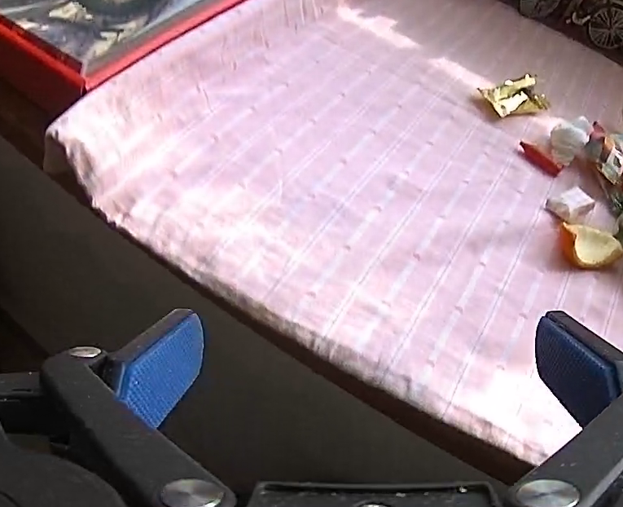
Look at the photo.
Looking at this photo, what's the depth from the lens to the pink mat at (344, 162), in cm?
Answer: It's 47.2 cm away.
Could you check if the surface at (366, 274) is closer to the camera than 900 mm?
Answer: Yes.
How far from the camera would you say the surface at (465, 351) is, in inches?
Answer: It's roughly 15.3 in from the lens.
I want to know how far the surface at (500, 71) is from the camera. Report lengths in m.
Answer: Close to 0.610 m.
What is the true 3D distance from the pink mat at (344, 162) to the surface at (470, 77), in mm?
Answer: 207 mm
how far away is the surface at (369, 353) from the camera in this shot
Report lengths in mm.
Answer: Roughly 375 mm.
